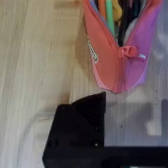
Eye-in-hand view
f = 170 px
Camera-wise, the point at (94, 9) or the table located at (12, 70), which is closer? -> the point at (94, 9)
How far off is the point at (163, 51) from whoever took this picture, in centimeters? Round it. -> about 28cm
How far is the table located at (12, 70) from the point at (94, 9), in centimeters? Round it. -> about 17cm
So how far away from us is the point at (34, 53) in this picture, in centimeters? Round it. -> about 30cm
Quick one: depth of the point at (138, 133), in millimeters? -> about 258mm
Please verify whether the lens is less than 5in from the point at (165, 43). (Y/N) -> N
